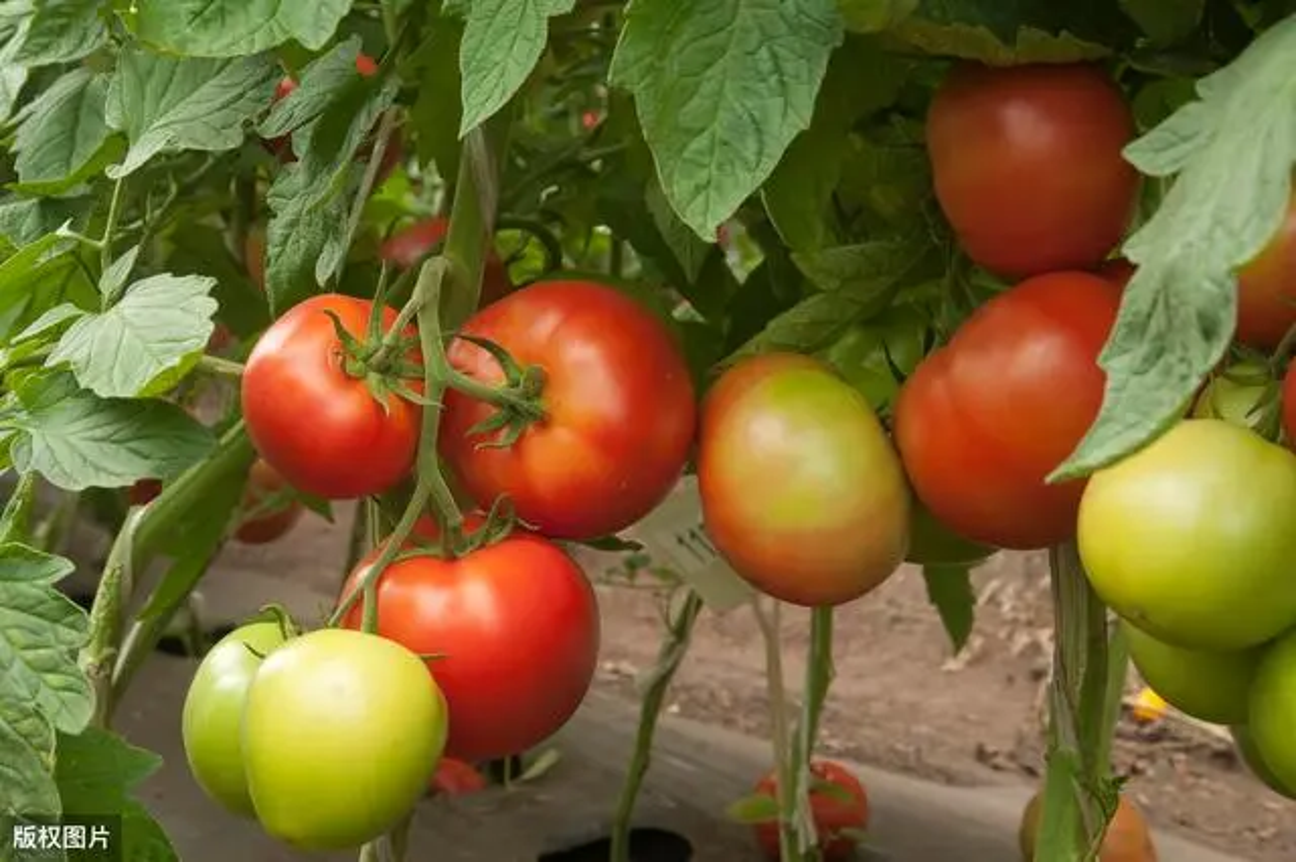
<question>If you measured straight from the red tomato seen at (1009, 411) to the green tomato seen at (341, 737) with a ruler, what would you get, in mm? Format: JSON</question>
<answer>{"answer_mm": 227}</answer>
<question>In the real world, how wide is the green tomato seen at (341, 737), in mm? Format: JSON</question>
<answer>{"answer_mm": 68}</answer>
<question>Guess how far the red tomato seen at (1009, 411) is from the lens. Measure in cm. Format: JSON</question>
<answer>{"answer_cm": 73.2}</answer>
